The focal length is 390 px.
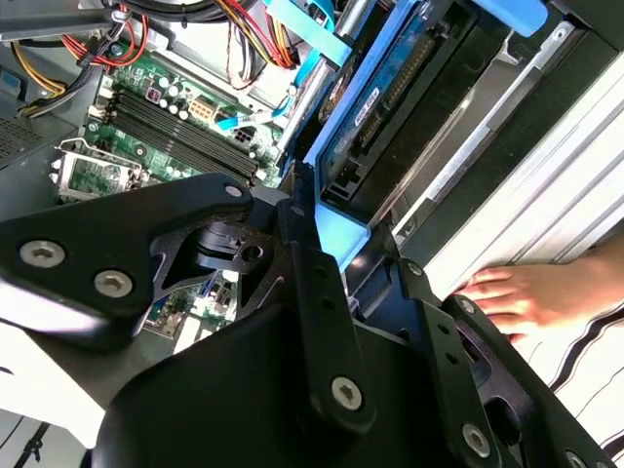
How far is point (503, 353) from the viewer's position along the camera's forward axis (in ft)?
0.339

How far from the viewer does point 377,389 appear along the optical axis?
0.075 metres

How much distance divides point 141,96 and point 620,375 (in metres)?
0.619

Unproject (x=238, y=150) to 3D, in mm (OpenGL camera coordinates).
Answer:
(-65, 74, -349)

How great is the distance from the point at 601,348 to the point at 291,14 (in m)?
0.554

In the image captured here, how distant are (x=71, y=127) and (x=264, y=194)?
31.5 cm

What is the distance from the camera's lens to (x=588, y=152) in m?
0.364

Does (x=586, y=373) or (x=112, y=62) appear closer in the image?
(x=112, y=62)

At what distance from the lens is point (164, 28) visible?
0.313m

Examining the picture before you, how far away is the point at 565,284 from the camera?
411 mm

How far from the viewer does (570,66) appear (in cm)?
16.7

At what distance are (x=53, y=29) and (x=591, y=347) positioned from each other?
24.94 inches

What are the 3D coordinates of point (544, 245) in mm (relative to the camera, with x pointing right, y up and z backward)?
(255, -14, -417)

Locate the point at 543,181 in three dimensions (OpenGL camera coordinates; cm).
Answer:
(23.2, 5.0, -38.1)

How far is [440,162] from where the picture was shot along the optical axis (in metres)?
0.207

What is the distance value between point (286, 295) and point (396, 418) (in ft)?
0.107

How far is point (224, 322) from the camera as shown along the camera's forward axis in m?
0.464

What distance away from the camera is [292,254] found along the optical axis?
0.091 metres

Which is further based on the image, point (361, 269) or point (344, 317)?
point (361, 269)

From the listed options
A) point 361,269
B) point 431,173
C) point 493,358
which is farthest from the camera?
point 431,173

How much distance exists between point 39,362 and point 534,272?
1.511 ft

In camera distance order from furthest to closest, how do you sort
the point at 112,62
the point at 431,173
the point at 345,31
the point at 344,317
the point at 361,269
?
the point at 112,62, the point at 431,173, the point at 345,31, the point at 361,269, the point at 344,317
